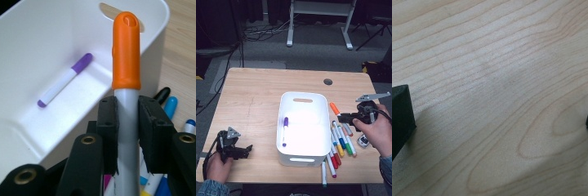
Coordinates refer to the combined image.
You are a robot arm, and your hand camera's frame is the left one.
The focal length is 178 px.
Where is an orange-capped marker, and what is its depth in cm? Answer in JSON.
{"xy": [127, 52], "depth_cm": 9.3}
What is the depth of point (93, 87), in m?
0.316
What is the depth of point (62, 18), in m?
0.275
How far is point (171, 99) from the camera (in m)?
0.266
